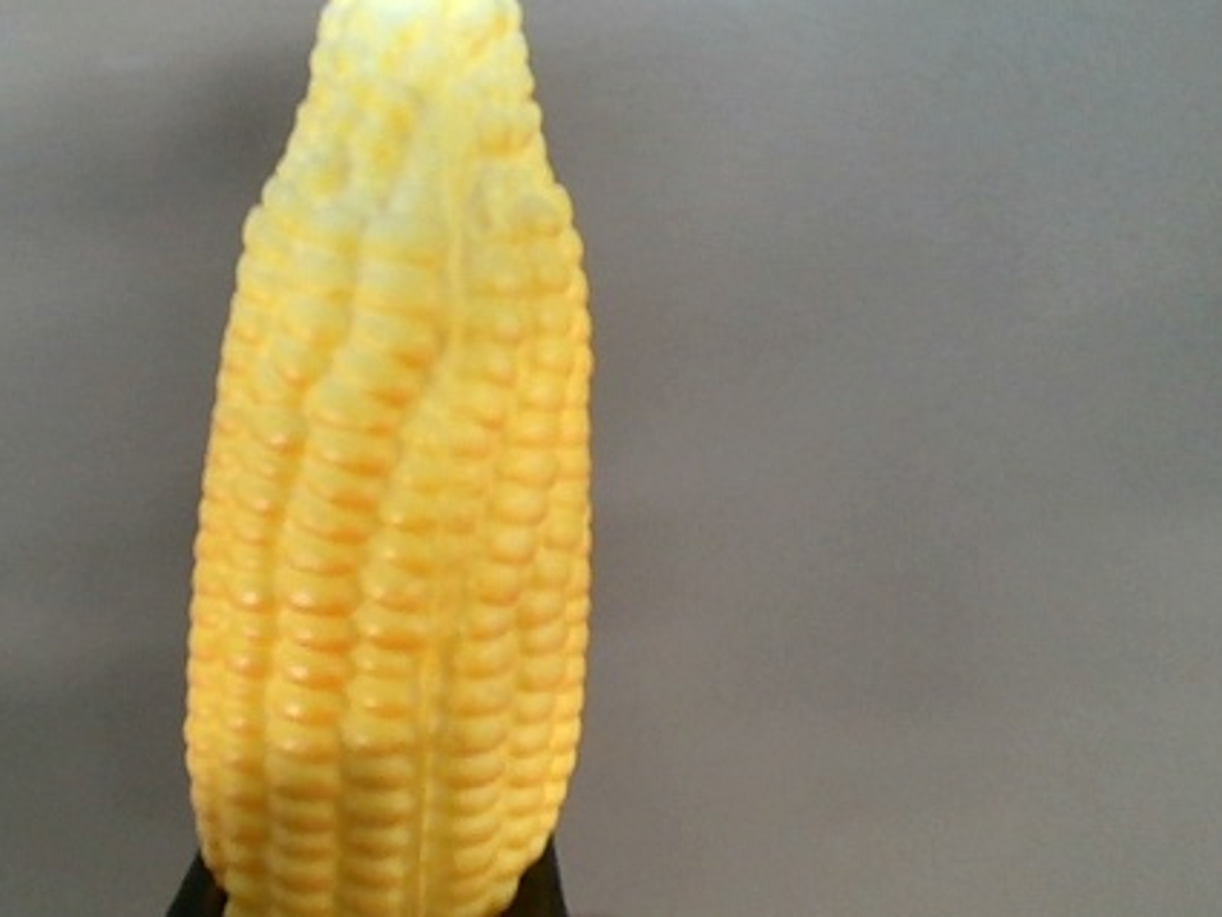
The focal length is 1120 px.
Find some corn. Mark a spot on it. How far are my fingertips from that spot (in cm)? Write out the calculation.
Where the fingertips would meet: pixel (382, 863), depth ~ 16.4 cm
Corn: pixel (386, 642), depth ~ 11.6 cm
Forward = object depth - fingertip depth = 11.6 - 16.4 = -4.8 cm
Right of the fingertips ~ 0.4 cm
Down from the fingertips ~ -4.1 cm
Straight-line distance = sqrt(forward**2 + right**2 + down**2) = sqrt((-4.8)**2 + 0.4**2 + (-4.1)**2) = 6.3 cm
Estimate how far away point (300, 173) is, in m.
0.114
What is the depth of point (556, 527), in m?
0.119
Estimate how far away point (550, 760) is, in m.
0.128
